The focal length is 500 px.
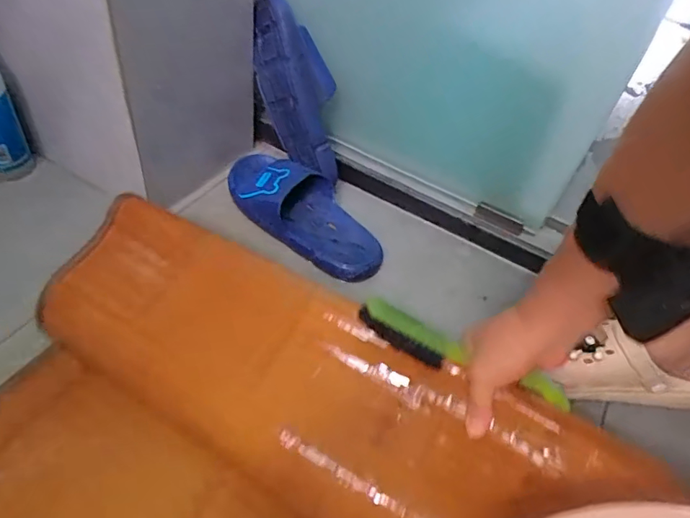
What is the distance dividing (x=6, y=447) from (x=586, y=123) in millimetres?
702

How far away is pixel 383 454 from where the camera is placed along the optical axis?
1.410 ft

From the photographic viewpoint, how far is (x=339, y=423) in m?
0.44

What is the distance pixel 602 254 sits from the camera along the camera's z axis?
34.1 centimetres

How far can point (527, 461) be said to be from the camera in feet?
1.34

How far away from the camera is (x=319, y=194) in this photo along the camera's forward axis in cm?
73.7

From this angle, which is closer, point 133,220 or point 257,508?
point 257,508

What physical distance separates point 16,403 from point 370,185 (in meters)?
0.53

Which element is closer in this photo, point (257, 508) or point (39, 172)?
point (257, 508)

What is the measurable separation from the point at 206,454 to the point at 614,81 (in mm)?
549

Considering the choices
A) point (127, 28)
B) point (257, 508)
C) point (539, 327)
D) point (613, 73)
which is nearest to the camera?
point (539, 327)

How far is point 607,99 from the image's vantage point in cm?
54.7

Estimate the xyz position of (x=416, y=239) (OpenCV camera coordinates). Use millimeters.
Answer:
(106, -28, 741)

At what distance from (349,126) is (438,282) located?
0.874ft

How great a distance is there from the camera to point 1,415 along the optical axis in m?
0.51

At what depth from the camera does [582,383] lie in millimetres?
570

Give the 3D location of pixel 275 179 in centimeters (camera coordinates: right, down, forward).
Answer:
(-9.9, -11.4, 71.5)

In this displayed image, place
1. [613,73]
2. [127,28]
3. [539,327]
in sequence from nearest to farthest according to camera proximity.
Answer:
1. [539,327]
2. [613,73]
3. [127,28]

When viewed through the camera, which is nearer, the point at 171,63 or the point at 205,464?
the point at 205,464

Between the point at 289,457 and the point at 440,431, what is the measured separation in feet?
0.44

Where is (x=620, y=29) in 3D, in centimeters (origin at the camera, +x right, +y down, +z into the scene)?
(25.8, -21.4, 46.8)

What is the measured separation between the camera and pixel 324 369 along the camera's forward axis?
456 millimetres

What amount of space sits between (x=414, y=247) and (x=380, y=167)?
0.14m
